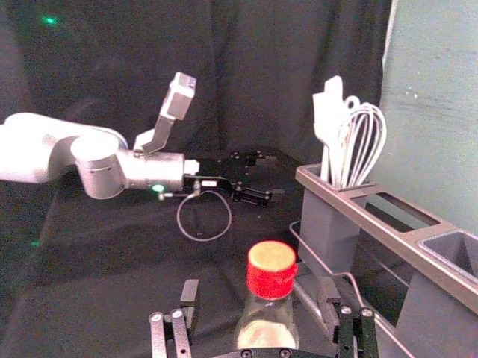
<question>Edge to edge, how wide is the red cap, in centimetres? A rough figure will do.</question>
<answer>3</answer>
